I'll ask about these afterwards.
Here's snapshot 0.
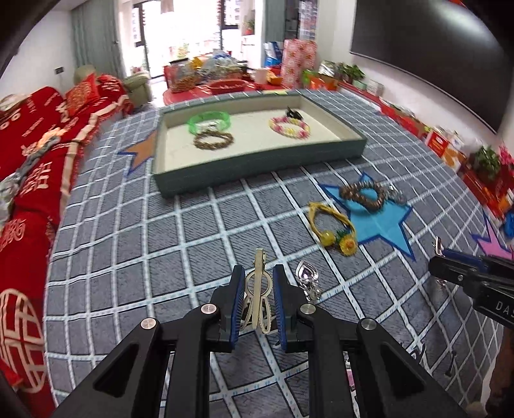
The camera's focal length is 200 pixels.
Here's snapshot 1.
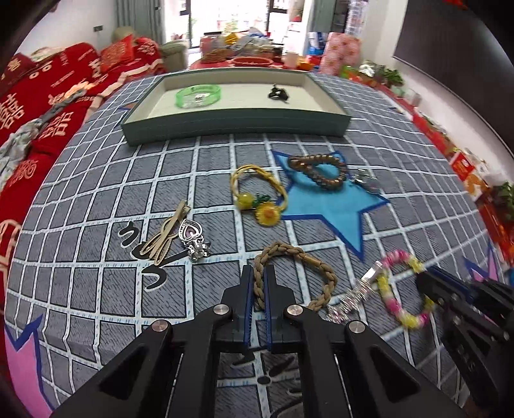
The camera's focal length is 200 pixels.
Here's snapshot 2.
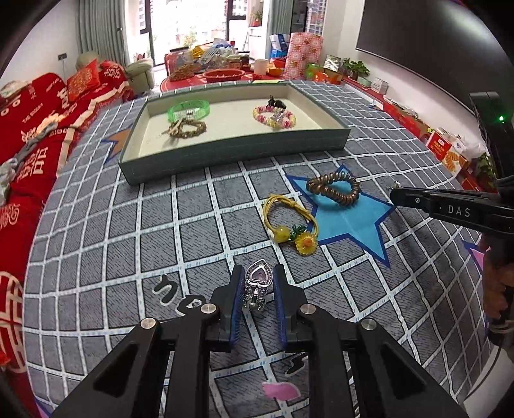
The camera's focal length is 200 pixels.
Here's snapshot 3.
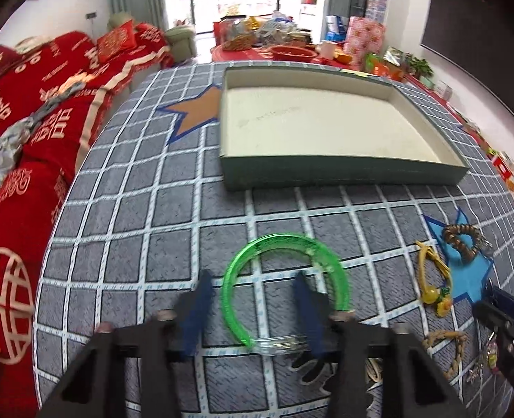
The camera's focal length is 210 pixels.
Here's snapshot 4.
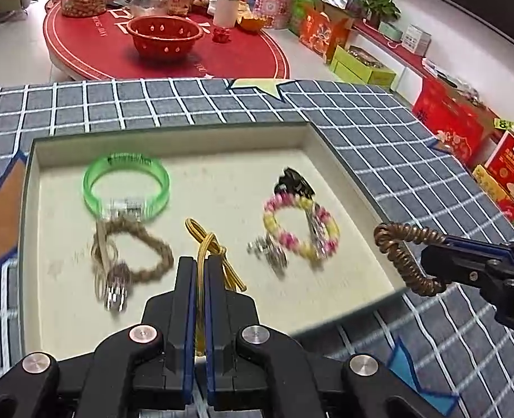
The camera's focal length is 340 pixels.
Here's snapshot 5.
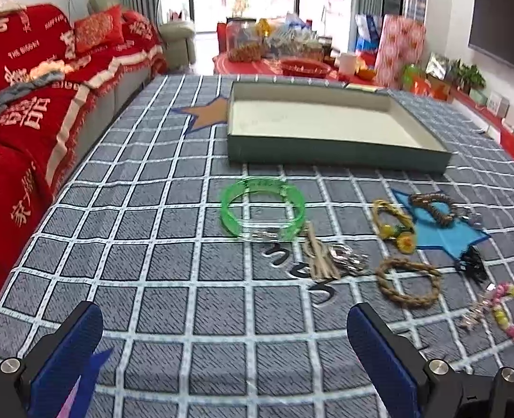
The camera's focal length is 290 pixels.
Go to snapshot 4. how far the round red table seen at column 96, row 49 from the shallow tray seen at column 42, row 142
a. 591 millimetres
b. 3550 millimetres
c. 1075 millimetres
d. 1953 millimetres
a.
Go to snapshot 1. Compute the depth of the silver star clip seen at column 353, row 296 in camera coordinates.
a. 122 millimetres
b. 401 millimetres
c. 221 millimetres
a.
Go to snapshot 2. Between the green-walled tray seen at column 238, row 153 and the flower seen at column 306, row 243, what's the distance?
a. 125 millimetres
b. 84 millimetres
a.
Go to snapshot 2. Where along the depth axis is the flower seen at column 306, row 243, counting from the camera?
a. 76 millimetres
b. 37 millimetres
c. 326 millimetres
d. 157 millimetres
d.
